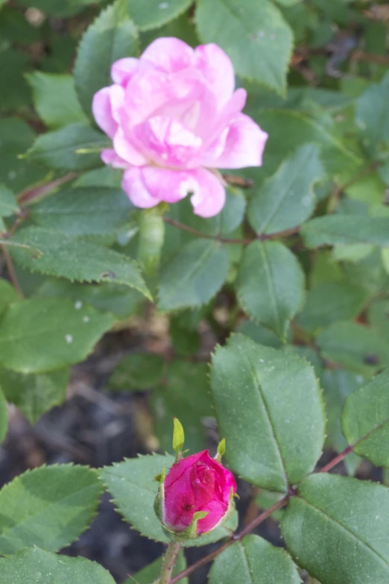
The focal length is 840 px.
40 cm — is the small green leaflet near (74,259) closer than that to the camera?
yes

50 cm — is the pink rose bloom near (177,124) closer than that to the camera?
yes

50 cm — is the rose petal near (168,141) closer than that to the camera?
yes

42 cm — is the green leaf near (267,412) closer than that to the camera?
yes

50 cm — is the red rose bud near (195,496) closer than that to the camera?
yes

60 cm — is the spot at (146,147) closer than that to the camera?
yes

